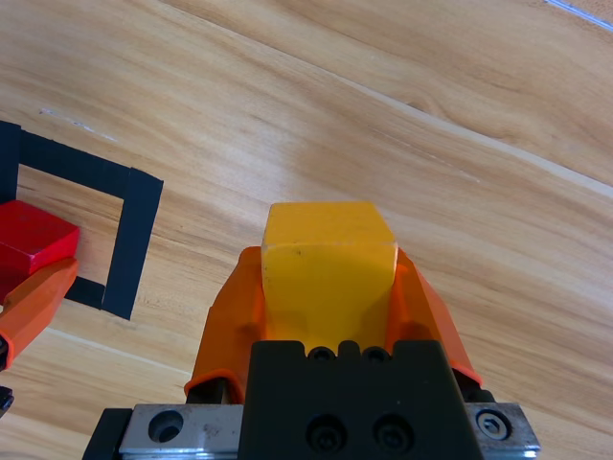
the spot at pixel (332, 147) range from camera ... 8.1 inches
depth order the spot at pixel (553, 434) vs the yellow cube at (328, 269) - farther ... The spot at pixel (553, 434)
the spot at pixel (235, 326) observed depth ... 4.0 inches
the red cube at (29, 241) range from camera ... 7.8 inches
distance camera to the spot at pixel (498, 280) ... 9.1 inches
